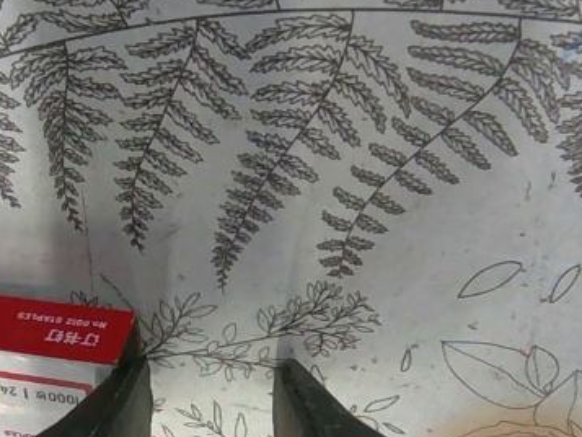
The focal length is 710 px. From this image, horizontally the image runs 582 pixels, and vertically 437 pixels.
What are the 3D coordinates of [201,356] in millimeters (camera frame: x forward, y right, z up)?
(149, -19, -30)

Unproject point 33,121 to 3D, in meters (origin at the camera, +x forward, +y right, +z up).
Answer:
(0.124, -0.046, 0.017)

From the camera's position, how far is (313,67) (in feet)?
0.387

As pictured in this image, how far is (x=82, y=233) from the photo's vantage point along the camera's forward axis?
135mm

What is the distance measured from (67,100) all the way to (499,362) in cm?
9.8

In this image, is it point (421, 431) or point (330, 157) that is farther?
point (421, 431)

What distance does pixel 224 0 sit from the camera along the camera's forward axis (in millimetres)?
113

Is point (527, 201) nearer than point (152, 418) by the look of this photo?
Yes

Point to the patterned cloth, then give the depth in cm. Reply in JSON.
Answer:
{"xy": [494, 131], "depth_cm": 12.2}

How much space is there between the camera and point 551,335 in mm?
141

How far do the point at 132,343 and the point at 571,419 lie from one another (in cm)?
9.4

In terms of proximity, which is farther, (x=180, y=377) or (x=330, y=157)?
(x=180, y=377)

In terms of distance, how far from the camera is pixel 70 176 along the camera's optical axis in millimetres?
129

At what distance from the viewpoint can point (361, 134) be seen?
123 mm

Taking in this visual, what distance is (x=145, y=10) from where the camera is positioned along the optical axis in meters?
0.114

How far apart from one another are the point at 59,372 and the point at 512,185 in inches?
3.56

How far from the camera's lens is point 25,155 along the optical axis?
12.8 centimetres
